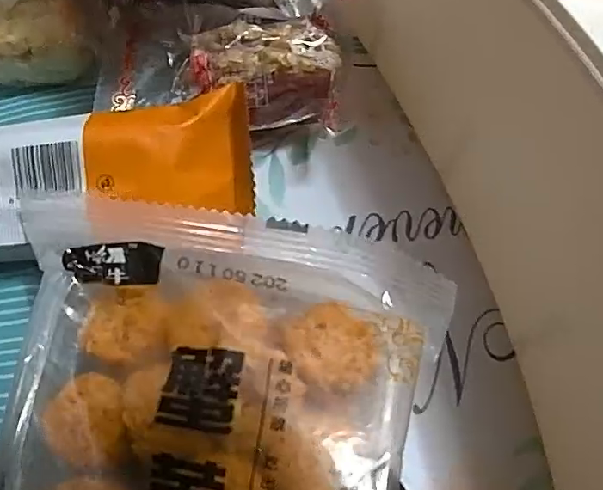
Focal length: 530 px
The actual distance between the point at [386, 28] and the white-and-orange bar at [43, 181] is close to 122mm.
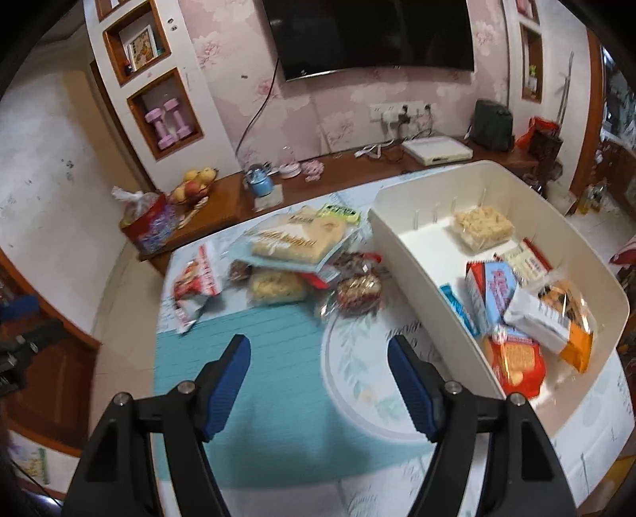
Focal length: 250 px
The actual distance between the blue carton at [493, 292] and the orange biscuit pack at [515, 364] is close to 82mm.
